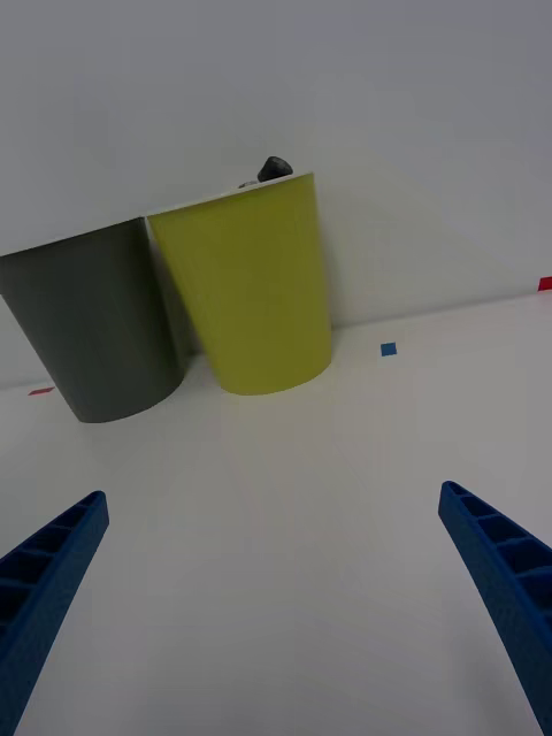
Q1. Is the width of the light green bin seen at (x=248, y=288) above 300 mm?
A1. No.

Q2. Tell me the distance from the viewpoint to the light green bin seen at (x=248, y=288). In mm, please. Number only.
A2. 484

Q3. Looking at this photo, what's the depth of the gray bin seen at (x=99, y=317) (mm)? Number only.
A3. 517

